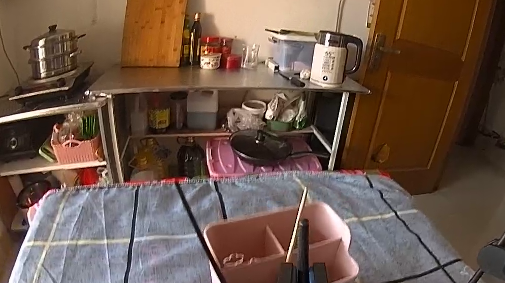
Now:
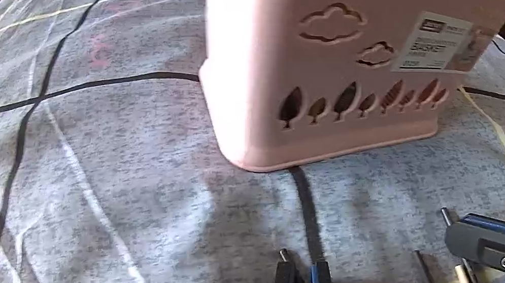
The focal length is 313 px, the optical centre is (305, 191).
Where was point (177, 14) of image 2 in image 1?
[191, 265]
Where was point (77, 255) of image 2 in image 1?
out of view
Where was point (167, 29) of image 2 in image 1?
[189, 281]
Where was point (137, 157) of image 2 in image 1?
out of view
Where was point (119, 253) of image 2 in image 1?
out of view
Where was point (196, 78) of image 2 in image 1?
out of view
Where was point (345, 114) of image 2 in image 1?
out of view
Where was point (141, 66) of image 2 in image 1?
out of view
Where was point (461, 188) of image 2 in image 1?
out of view
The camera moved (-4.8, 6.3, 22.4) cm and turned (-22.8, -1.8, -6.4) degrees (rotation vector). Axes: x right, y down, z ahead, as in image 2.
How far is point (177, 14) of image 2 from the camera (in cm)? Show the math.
Match in image 1: (191, 265)
Lens distortion: too large to triangulate
Depth by eye ≈ 21.4 cm
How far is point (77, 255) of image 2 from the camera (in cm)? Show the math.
Match in image 1: out of view, so can't triangulate
Depth by eye ≈ 10.8 cm
